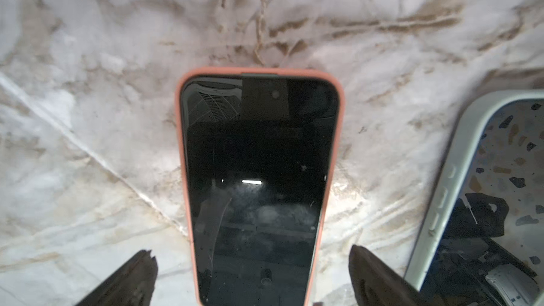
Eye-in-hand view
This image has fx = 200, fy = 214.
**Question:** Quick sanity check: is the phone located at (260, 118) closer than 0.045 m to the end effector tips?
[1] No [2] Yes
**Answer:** [1]

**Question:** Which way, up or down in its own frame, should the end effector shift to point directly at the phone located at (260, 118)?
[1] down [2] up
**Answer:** [2]

